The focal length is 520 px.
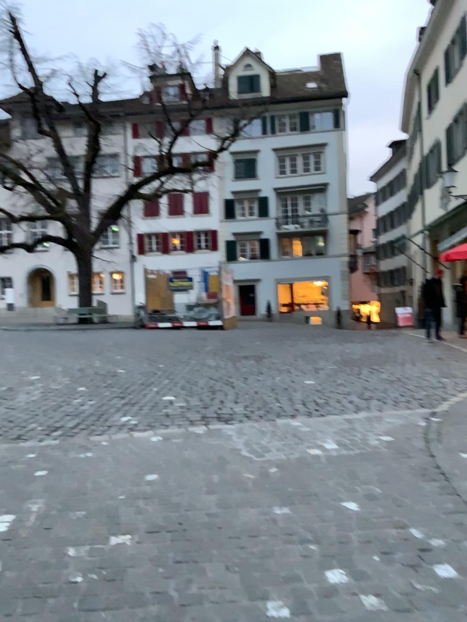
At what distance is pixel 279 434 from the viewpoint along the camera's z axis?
15.0ft

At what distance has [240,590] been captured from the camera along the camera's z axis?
7.41ft

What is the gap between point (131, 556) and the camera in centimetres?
257

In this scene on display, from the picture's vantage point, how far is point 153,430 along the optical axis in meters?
4.78

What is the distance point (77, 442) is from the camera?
14.6 ft

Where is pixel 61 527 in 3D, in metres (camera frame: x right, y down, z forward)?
(-0.96, 1.25, 2.90)

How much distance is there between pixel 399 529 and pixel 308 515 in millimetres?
498

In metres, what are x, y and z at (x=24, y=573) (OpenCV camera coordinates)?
(-0.97, 1.26, 2.43)

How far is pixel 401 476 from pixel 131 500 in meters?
1.83

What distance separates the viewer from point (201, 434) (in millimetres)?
4629

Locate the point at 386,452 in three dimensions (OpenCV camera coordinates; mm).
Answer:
(1206, 1156, 4066)

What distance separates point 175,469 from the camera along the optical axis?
380 centimetres

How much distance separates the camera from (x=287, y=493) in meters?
3.33

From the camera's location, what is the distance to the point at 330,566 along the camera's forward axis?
8.09 feet

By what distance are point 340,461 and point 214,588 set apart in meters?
1.85
